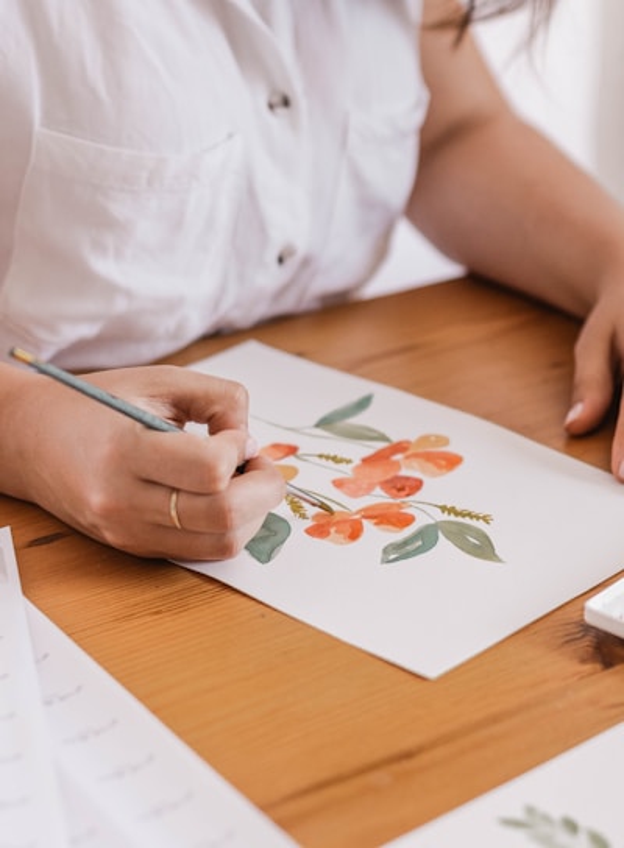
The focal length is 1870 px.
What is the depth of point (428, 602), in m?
0.877
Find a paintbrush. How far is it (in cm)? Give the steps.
Position in the image: (128, 410)
Endpoints: (10, 351), (331, 510)
Apparent size = √((331 - 10)² + (510 - 351)²) = 358 px
True size ≈ 17.0 cm
Distance from the camera = focal length × true size / apparent size = 1870 × 17.0 / 358 = 88.8 cm
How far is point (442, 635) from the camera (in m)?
0.855
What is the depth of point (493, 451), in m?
1.009
